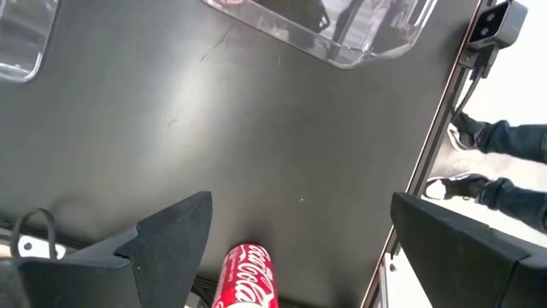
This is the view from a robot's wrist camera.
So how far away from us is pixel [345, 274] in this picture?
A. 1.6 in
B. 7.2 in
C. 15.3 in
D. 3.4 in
C. 15.3 in
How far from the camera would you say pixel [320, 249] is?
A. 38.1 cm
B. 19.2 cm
A. 38.1 cm
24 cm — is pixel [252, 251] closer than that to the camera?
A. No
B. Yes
A. No
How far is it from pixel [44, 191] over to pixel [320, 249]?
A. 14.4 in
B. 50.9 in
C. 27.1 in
A. 14.4 in
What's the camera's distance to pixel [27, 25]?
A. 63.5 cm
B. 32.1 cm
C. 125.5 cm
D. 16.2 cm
B. 32.1 cm
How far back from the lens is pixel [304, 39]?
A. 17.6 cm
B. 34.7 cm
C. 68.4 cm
B. 34.7 cm
